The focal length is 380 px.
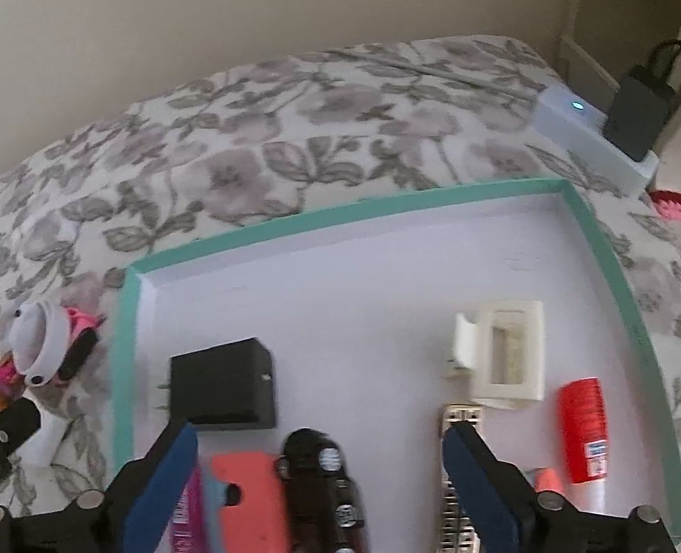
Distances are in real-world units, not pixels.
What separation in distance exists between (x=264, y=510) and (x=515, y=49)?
1.630ft

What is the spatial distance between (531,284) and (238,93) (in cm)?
32.5

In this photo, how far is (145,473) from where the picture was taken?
7.2 centimetres

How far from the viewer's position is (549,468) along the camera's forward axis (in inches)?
5.42

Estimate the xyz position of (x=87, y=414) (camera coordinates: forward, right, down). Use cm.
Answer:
(19.8, -16.9, 8.8)

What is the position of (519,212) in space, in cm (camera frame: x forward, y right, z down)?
(22.8, 11.9, -4.5)

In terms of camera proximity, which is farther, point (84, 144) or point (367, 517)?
point (84, 144)

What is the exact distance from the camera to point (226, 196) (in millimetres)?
272

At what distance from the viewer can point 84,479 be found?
175 mm

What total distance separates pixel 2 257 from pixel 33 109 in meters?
0.243

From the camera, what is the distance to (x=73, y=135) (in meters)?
0.386

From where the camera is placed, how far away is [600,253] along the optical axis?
18.9 cm

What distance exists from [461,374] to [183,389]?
0.140m

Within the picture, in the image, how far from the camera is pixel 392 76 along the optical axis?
1.085ft

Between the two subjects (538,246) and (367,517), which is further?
(538,246)

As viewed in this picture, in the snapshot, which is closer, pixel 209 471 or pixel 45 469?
pixel 209 471

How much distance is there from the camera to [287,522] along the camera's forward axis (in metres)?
0.143

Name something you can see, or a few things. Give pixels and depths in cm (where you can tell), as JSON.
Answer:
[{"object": "black adapter", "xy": [636, 117]}, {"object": "metal strip", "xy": [451, 503]}, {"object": "white power strip", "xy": [573, 127], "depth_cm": 24.6}, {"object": "cream plastic case", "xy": [498, 354], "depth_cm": 16.4}, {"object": "teal-rimmed tray", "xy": [126, 378], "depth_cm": 18.3}, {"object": "black toy car", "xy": [326, 508], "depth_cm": 13.2}]
